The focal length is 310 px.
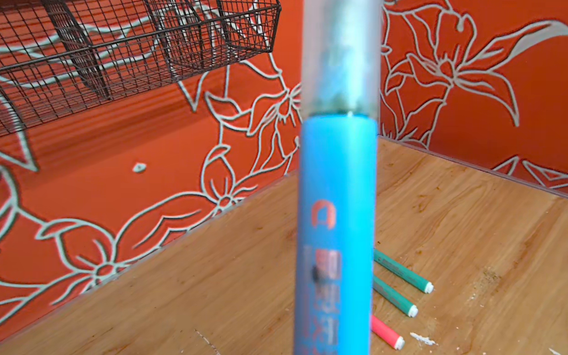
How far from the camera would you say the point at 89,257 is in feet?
1.773

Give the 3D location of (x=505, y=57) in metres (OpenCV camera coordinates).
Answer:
(0.420, -0.212, 0.552)

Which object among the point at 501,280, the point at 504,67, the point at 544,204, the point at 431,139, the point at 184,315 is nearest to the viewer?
the point at 501,280

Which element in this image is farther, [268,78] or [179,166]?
[268,78]

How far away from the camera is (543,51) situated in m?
0.502

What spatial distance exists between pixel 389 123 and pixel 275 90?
35.6 cm

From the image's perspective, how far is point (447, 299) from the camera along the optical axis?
37.4 cm

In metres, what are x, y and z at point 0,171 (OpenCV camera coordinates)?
(-0.365, -0.005, 0.450)

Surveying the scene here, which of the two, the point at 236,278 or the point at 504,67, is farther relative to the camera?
the point at 504,67

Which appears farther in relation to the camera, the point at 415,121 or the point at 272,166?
the point at 415,121

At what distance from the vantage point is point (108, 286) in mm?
522

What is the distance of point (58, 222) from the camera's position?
19.76 inches

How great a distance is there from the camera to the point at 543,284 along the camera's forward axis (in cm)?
36.1

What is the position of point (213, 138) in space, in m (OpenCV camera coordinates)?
(-0.129, -0.068, 0.610)

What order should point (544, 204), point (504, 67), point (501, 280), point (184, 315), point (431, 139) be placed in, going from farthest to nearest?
point (431, 139)
point (504, 67)
point (544, 204)
point (184, 315)
point (501, 280)

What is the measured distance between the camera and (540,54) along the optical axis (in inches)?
20.00

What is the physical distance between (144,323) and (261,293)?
166 millimetres

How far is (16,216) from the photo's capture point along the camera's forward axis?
18.56 inches

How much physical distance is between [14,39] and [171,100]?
0.622ft

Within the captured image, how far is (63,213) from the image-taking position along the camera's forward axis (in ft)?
1.645

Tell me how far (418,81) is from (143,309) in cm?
70.5

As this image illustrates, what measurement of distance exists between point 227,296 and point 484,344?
34.0 centimetres

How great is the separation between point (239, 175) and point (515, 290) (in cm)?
51.6
